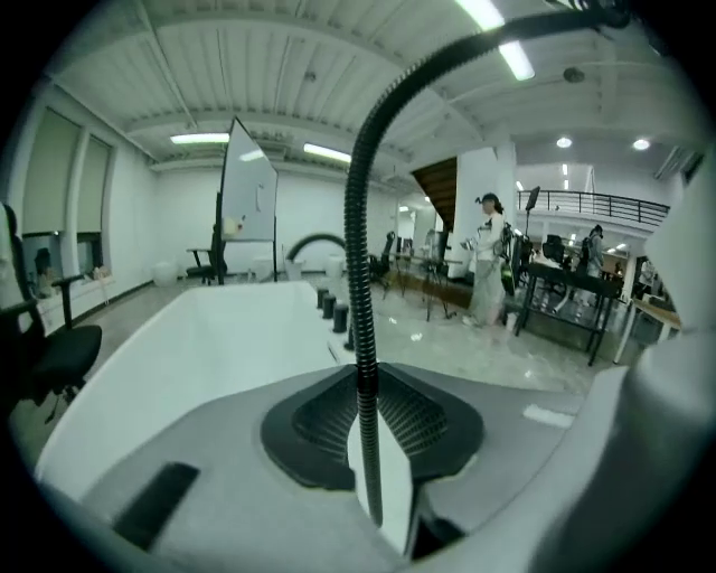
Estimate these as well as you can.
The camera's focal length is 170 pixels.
The real-world distance between the spot at pixel [406, 141] and the spot at pixel [440, 243] is approximately 8 ft.
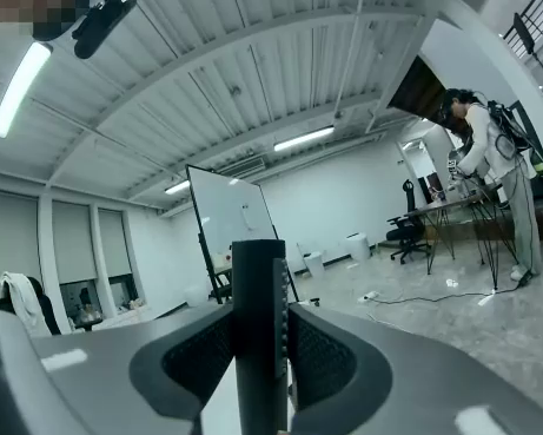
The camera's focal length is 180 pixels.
The real-world distance between the spot at pixel [216, 129] and the spot at pixel [197, 297] is approximately 12 ft.
